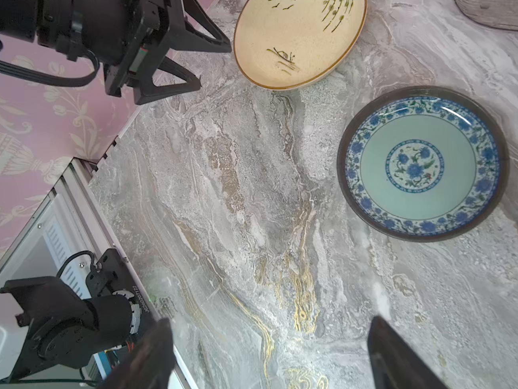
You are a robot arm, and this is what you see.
(1) How far does the TCP still need to travel forward to reach the level of the plate located at [301, 17] (mm)? A rough figure will do.
Solution: About 368 mm
(2) Please say if the plate located at [301, 17] is on the left or right of the tool.
Solution: Right
(3) Should the gripper go up or down in the onboard camera view so it's aimed squarely at the plate located at [301, 17]?
Solution: Up
